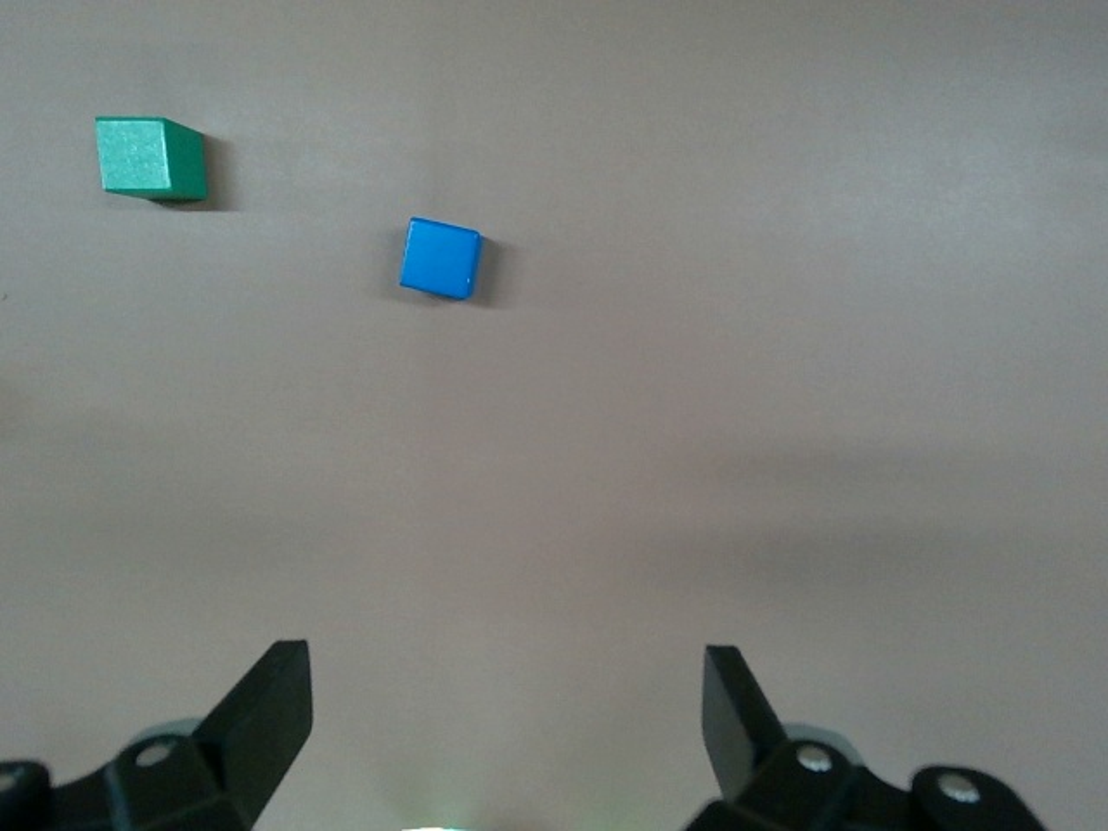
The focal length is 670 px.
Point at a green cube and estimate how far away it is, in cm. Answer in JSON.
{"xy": [151, 156], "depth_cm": 46.5}
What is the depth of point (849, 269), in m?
0.532
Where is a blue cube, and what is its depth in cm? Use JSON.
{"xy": [440, 251], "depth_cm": 48.1}
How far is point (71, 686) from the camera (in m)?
0.594
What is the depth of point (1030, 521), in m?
0.574
